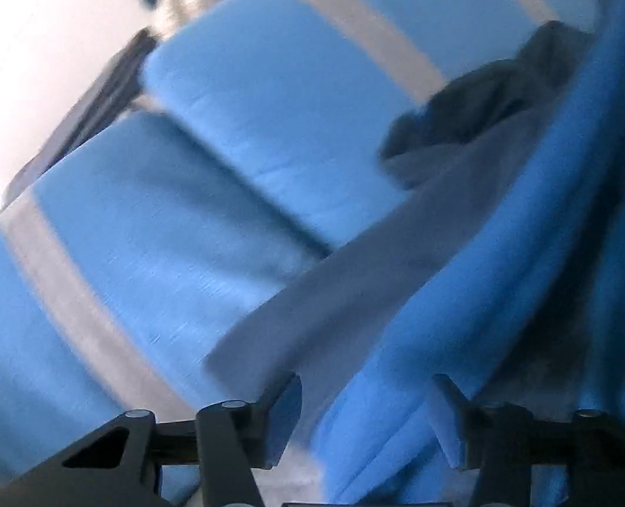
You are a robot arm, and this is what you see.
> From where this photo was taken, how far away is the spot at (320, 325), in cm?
25.8 centimetres
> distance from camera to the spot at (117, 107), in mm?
472 millimetres
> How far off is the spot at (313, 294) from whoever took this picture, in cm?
26.6 centimetres
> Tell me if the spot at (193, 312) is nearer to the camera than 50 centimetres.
yes
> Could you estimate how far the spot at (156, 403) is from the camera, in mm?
330 millimetres
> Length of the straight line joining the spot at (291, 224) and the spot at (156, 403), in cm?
19.8 centimetres
